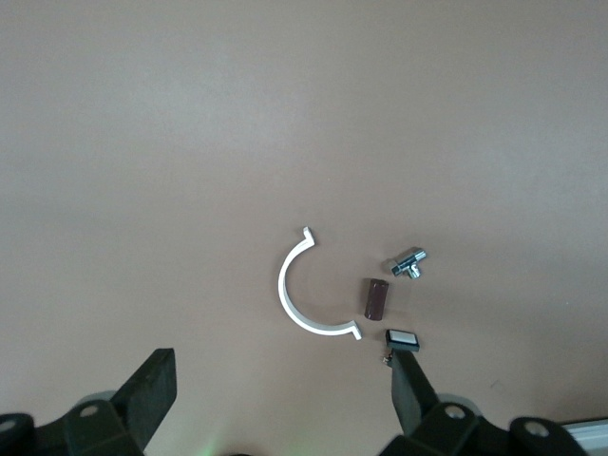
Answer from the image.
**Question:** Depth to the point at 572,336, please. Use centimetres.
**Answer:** 59.1

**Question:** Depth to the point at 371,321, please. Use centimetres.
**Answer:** 61.1

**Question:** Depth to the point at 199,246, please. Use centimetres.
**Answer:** 61.0

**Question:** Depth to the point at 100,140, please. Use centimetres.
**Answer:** 58.9

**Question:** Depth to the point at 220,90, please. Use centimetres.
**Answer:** 56.2

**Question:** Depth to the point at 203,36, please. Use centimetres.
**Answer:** 55.0

